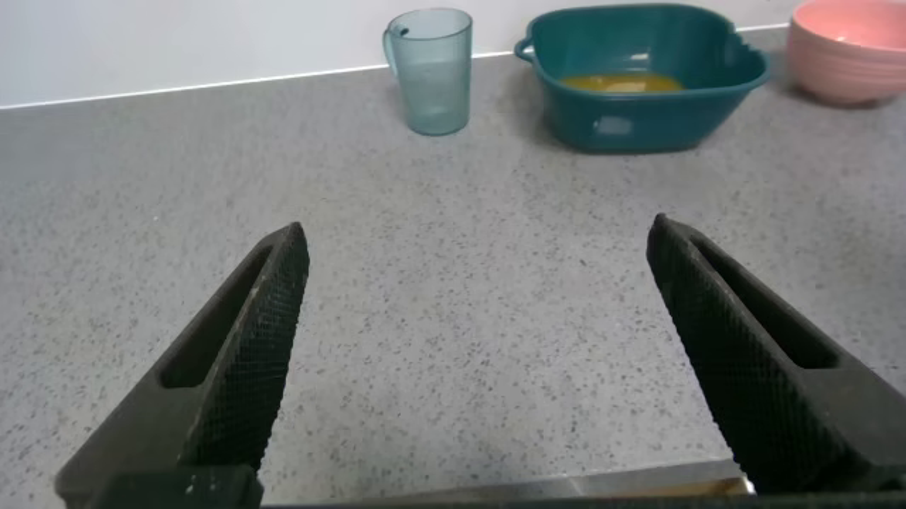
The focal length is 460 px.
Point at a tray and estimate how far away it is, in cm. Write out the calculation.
Position in the image: (708, 106)
Opposite edges: (543, 84), (767, 72)
Size in the image = sqrt((767 - 543)**2 + (84 - 72)**2) = 224 px
True size ~ 19.0 cm
Depth = focal length * true size / size in the image = 460 * 19.0 / 224 = 39.0 cm
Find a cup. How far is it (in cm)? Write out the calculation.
Position in the image: (431, 71)
Opposite edges: (392, 72), (470, 72)
Size in the image = 470 - 392 = 78 px
True size ~ 7.9 cm
Depth = focal length * true size / size in the image = 460 * 7.9 / 78 = 46.6 cm
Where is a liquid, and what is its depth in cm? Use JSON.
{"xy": [623, 82], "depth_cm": 53.9}
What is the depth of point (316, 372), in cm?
30.8
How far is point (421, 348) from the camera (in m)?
0.316
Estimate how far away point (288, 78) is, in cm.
64.0
